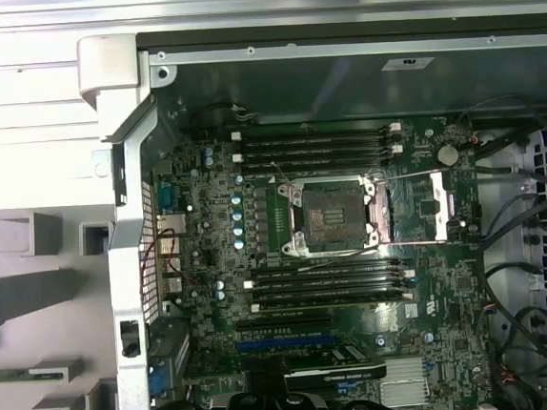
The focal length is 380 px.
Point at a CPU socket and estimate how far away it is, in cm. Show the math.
Pixel: (340, 213)
Endpoints: (290, 219), (390, 211)
Size in the image = sqrt((390 - 290)^2 + (219 - 211)^2) = 100 px
True size: about 9.4 cm
Distance from the camera = focal length * true size / size in the image = 380 * 9.4 / 100 = 35.7 cm
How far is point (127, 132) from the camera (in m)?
0.221
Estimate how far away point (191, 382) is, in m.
0.293
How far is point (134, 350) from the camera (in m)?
0.203
